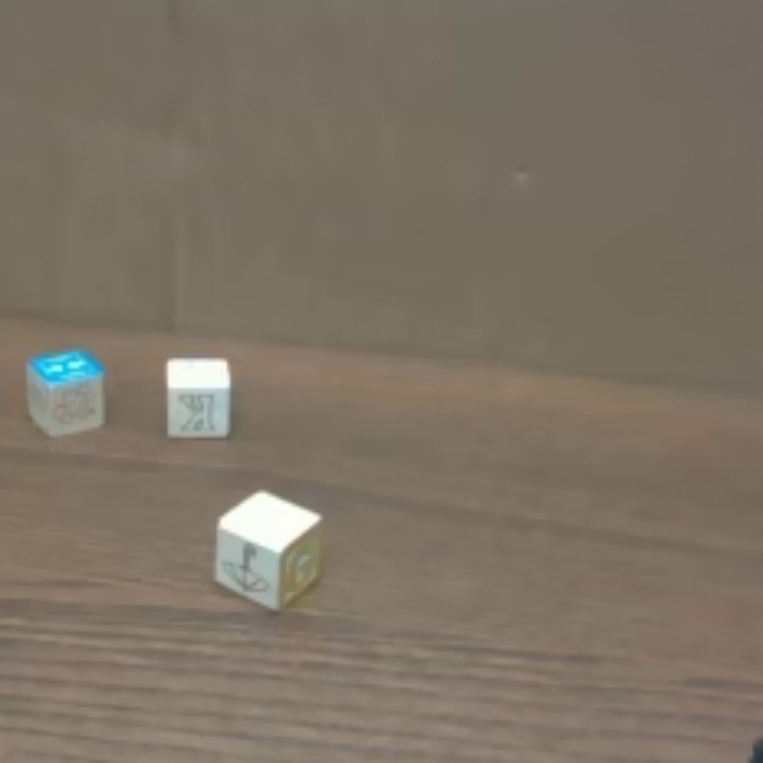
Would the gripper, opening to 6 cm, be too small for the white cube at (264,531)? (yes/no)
No.
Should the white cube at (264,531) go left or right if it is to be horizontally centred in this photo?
Right.
